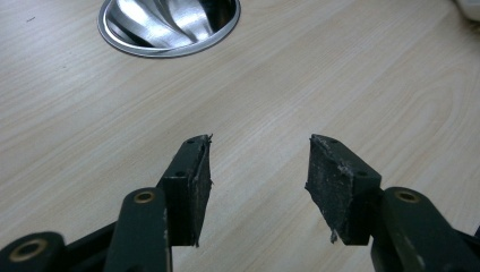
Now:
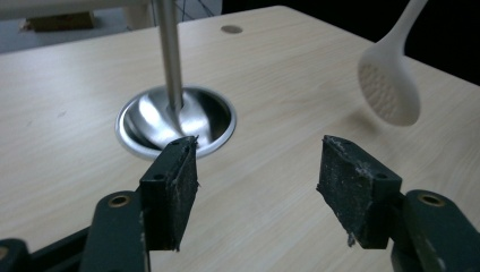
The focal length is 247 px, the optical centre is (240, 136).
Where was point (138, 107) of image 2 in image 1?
[120, 2]
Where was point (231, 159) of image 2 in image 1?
[239, 49]
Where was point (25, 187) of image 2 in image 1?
[9, 98]
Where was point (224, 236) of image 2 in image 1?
[241, 126]
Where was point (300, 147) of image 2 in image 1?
[318, 30]
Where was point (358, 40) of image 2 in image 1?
out of view
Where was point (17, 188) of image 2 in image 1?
[0, 100]
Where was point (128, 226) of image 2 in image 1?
on the gripper
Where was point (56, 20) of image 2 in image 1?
out of view
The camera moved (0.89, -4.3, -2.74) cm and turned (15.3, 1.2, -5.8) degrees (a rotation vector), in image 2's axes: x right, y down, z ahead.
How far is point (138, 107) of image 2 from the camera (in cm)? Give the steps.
Match in image 1: (120, 2)
Lens distortion: small
With the camera's turn undone = (120, 2) rotated by (-15.3, -1.2, 5.8) degrees = (136, 67)
Parallax in y = 67 - 107 = -40 px
Pixels from centre = 67 - 136 = -69 px
Depth = (focal length · move down - pixels from centre · move ahead) / parallax = (247 · (-4.3) - (-69) · (-2.74)) / (-40) = (-1062.1 - 189.06) / (-40) = -1251.16 / (-40) = 31.3 cm
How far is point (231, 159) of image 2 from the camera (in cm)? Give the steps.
Match in image 1: (239, 49)
Lens distortion: small
With the camera's turn undone = (239, 49) rotated by (-15.3, -1.2, 5.8) degrees = (239, 118)
Parallax in y = 118 - 159 = -41 px
Pixels from centre = 118 - 136 = -18 px
Depth = (focal length · move down - pixels from centre · move ahead) / parallax = (247 · (-4.3) - (-18) · (-2.74)) / (-41) = (-1062.1 - 49.32) / (-41) = -1111.42 / (-41) = 27.1 cm
